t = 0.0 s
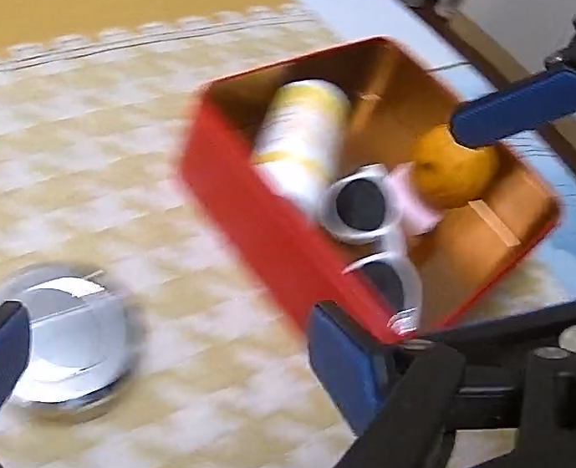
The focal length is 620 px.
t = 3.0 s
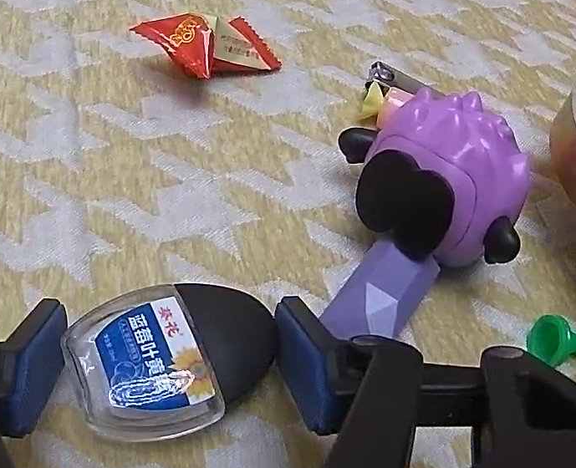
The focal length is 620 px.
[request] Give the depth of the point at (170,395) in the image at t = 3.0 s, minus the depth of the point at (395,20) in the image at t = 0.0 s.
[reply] -446 mm
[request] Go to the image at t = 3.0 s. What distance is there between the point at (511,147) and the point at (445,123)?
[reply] 22 mm
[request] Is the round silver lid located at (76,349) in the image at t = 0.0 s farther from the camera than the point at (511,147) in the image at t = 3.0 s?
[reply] Yes
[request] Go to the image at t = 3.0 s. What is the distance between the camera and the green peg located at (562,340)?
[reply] 176 mm
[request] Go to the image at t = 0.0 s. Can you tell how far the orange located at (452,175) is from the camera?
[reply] 366 mm
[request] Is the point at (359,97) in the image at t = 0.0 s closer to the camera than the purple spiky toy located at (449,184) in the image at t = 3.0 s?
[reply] No
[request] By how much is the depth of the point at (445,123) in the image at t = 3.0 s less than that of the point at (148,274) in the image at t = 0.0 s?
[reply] 147 mm
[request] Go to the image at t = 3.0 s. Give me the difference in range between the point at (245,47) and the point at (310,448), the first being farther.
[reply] 76 mm
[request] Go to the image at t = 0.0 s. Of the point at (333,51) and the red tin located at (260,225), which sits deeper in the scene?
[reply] The point at (333,51)
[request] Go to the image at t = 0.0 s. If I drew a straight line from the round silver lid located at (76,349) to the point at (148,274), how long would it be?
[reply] 72 mm
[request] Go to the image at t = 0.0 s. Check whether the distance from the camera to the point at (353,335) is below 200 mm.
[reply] Yes
